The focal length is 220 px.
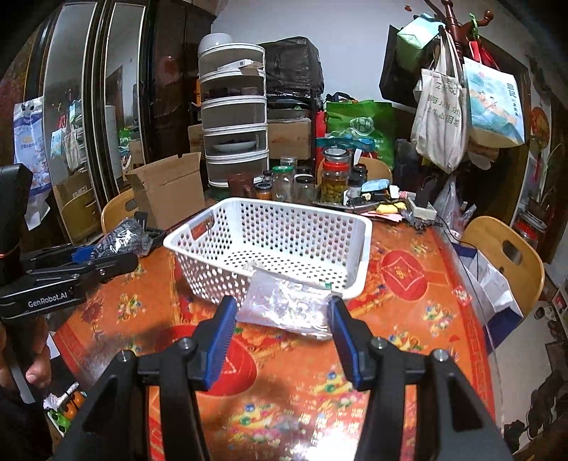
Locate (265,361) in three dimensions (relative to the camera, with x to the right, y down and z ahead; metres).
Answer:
(-0.024, 0.164, 0.271)

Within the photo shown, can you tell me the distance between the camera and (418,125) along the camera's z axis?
63.4 cm

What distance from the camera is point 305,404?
0.215 m

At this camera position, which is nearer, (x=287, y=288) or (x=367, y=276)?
(x=287, y=288)

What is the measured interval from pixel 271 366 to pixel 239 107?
26.92 inches

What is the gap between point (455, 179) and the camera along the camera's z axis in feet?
2.196

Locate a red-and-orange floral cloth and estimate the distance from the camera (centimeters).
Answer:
[408,280], 39.1 centimeters

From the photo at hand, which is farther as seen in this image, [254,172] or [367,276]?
[254,172]

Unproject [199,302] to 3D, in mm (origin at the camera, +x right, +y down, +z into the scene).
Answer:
(-149, 106, 362)

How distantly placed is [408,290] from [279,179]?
17.31 inches

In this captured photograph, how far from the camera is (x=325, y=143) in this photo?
3.406 feet

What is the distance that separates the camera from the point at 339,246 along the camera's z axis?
40.2 centimetres

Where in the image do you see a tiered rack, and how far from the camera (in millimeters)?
[233, 117], 597 millimeters

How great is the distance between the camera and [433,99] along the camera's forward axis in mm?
530

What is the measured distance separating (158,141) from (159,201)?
607 mm

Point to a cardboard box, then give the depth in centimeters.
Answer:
[167, 188], 54.8 centimeters

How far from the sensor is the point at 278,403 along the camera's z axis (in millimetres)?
218

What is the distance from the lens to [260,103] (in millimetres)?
606

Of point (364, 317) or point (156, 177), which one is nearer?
point (364, 317)

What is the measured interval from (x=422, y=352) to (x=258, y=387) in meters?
0.248
